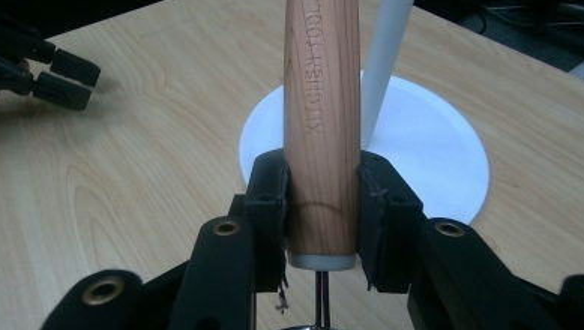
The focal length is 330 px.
what depth is the surface at (467, 56) at
Answer in inches. 15.0
is the surface at (260, 39) nearer to camera compared to the smooth wooden handle at (322, 119) no
What depth would a depth sensor at the camera report for the surface at (83, 216)? Answer in inches. 10.1
Report the depth value at the surface at (29, 303). Answer in inches. 8.4
Between the surface at (29, 303) and the smooth wooden handle at (322, 119), how far is it? Answer in inches. 9.6
Is the camera more than 20 inches away from the surface at (460, 138)? no
How far off is the surface at (565, 125) from whoever took this picture? Answer in inches. 12.1
